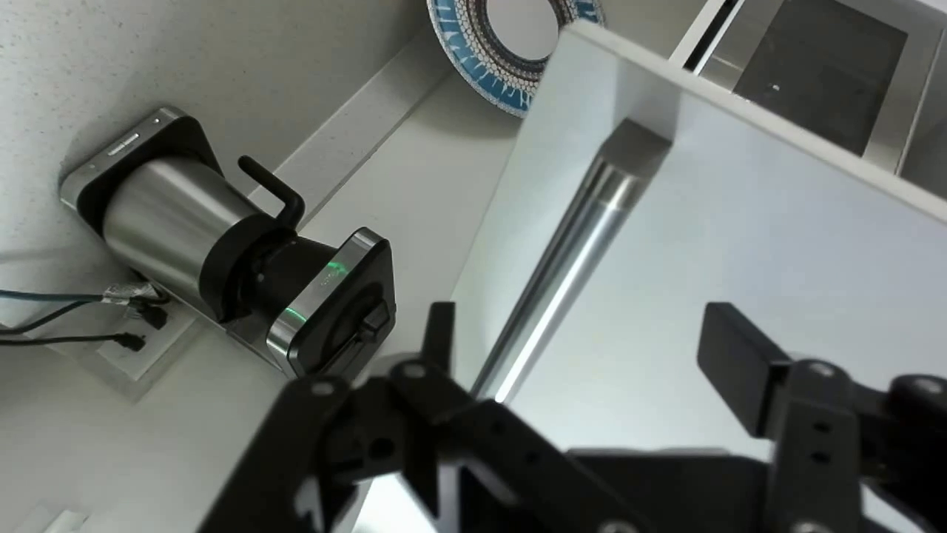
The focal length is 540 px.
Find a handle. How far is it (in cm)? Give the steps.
Location: (561, 273)
Opposite edges: (545, 251), (587, 277)
Size in the image = √((587 - 545)² + (277 - 251)²) = 49 px
Real size ≈ 1.4 cm
Depth = focal length · real size / size in the image = 540 · 1.4 / 49 = 15.4 cm
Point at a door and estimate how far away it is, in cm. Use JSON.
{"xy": [740, 281], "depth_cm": 16.3}
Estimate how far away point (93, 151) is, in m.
0.613
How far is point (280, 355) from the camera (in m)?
0.562
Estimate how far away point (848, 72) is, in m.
0.697
